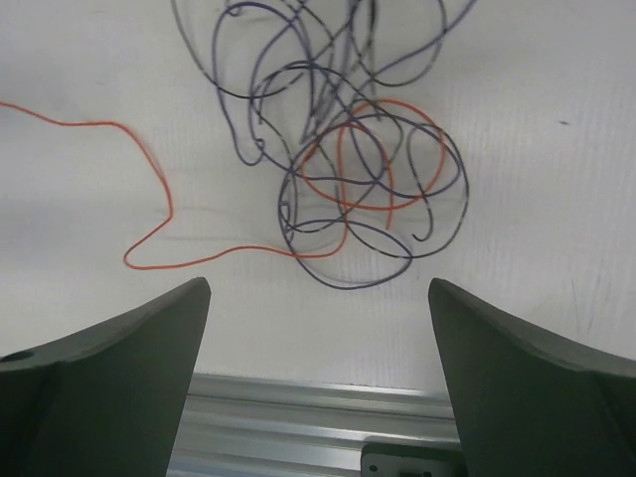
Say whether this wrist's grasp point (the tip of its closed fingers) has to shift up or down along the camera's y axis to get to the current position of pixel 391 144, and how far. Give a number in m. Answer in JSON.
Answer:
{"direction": "up", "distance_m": 0.078}

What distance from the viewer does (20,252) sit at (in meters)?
0.319

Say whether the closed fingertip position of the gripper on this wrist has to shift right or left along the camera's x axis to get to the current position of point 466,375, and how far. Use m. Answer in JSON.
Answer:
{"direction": "right", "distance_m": 0.044}

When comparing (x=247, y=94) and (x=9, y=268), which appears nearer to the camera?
(x=247, y=94)

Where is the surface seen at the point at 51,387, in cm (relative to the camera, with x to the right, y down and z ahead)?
(-4.4, 2.4, 6.3)

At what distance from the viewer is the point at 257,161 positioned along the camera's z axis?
0.842ft

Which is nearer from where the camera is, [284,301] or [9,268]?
[284,301]

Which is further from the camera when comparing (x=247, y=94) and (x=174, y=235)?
(x=174, y=235)

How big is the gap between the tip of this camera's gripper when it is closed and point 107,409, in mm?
83

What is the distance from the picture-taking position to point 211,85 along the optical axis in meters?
0.249

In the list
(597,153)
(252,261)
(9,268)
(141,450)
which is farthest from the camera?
(9,268)

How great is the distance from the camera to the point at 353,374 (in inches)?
11.30

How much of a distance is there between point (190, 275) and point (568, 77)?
0.272 m

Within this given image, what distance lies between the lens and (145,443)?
0.318 feet

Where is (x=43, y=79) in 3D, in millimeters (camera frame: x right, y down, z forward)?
(-196, -117, 272)

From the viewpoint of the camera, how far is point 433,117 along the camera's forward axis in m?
0.227

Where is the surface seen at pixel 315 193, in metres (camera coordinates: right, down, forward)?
(-0.002, -0.033, 0.255)

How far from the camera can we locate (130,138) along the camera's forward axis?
271mm

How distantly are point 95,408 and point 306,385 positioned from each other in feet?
0.783

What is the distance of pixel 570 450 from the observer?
67mm

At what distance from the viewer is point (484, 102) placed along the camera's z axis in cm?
22.0

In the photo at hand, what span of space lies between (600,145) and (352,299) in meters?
0.173

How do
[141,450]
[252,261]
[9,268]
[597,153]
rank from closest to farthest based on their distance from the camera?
[141,450] → [597,153] → [252,261] → [9,268]

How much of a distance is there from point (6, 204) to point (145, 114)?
0.151m

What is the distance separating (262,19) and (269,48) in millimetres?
17

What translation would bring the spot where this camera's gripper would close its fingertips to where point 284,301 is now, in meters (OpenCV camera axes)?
(-0.024, 0.024, 0.132)

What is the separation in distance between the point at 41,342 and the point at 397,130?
0.353 metres
